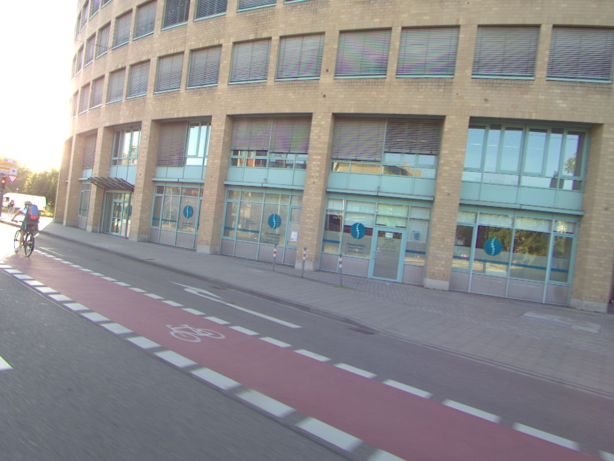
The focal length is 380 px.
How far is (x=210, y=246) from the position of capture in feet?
61.3

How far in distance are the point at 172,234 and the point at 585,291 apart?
62.5 feet

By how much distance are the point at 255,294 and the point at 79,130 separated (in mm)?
24811

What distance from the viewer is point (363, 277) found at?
16.8 m

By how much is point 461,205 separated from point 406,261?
3.11 metres

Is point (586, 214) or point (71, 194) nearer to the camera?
point (586, 214)

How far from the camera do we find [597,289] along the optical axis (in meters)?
14.6

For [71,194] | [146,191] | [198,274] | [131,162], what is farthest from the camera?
[71,194]

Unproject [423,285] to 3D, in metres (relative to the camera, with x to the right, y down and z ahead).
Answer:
(4.88, 2.23, 16.16)

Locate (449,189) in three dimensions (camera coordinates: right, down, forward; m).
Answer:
(5.63, -1.53, 15.43)

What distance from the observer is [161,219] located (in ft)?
70.1

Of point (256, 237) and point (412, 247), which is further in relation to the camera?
point (256, 237)

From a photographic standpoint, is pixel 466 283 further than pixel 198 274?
Yes

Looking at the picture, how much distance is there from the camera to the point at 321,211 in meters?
16.8

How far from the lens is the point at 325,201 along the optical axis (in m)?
17.1

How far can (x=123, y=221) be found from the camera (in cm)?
2343

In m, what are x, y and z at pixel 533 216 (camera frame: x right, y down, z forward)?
(8.98, -0.51, 15.65)

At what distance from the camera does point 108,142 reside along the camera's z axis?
24.7m

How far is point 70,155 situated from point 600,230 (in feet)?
121

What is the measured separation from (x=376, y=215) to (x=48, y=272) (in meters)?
12.3

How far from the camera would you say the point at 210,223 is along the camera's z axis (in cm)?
1874

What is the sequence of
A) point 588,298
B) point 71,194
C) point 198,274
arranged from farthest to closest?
point 71,194 > point 588,298 > point 198,274

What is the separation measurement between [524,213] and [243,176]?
1250cm
